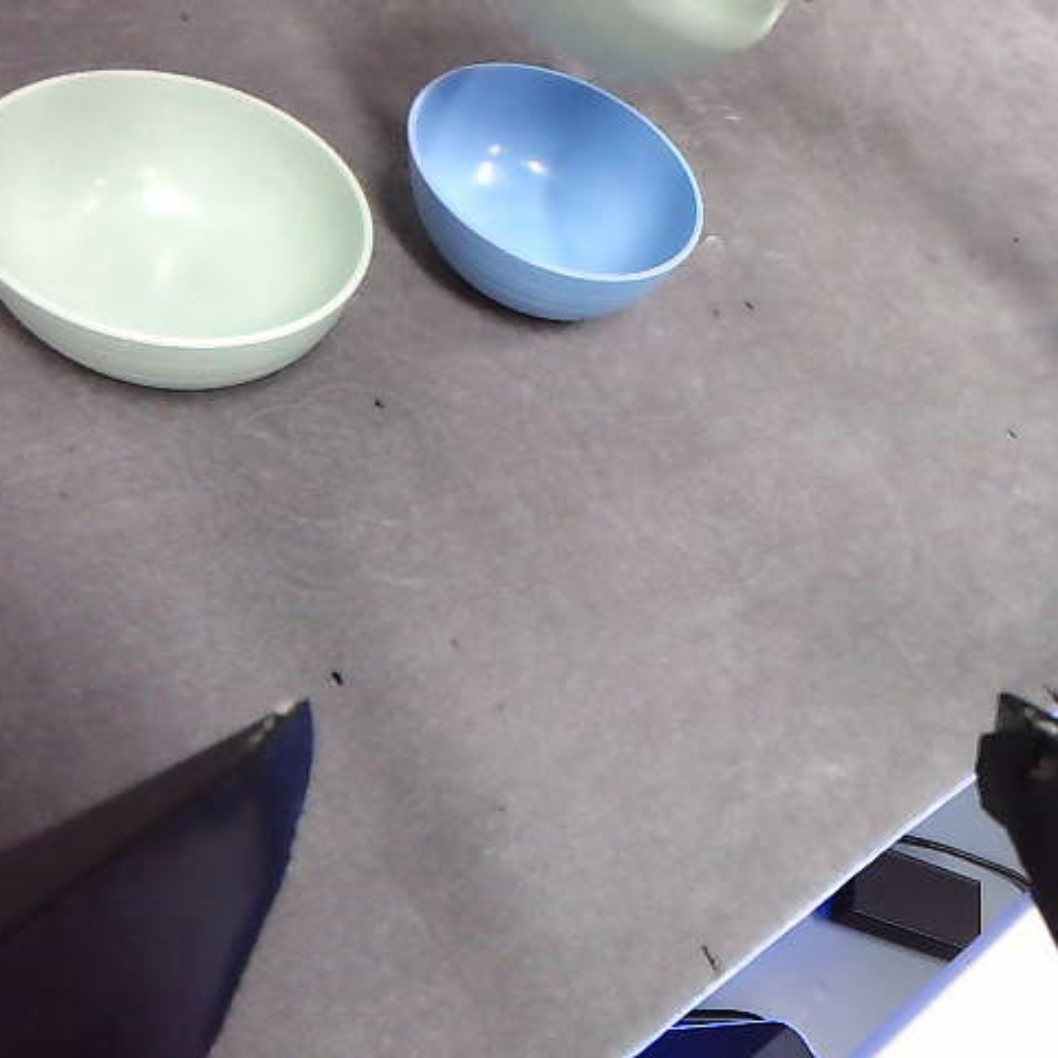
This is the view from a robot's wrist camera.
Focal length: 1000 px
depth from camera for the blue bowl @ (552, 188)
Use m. 0.500 meters.
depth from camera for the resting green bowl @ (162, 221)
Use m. 0.402 meters.
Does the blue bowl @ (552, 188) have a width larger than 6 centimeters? Yes.
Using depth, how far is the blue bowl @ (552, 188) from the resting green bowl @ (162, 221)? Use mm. 182 millimeters.
